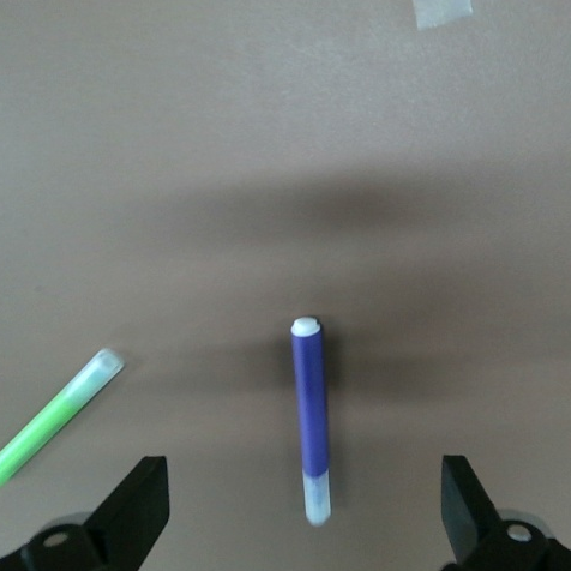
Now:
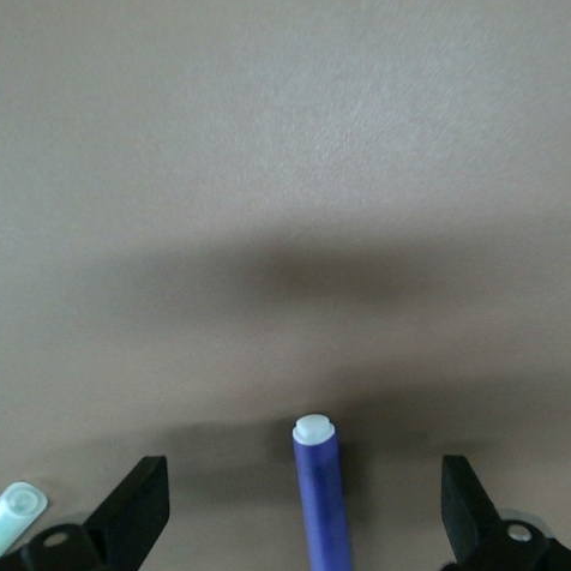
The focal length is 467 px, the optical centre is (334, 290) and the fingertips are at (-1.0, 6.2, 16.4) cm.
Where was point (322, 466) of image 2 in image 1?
[310, 352]
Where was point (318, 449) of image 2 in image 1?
[308, 339]
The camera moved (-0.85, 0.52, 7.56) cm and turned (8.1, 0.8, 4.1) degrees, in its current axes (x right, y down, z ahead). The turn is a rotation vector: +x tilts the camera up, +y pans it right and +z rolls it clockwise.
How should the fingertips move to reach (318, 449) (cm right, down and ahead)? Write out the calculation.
In image 1: (308, 339)
Lens distortion: small
Without the rotation = (308, 339) rotated by (-8.1, -0.8, -4.1) degrees = (307, 409)
Shift in y = 409 − 449 = -40 px
Pixels from centre = 409 − 290 = 119 px
Depth = (focal length × move down − pixels from centre × move ahead) / shift = (467 × 0.52 − 119 × 7.56) / (-40) = (242.84 − 899.64) / (-40) = -656.8 / (-40) = 16.4 cm
Right of the camera = (x − centre x) × depth / focal length = (318 − 334) × 16.4 / 467 = -0.6 cm
Down from the camera = (y − centre y) × depth / focal length = (449 − 290) × 16.4 / 467 = 5.6 cm
From the fingertips = (right, down, depth) − fingertips = (-0.6, 5.6, 16.4) − (-1.0, 6.2, 16.4) = (0.4, -0.6, 0.0) cm
Between the fingers? yes
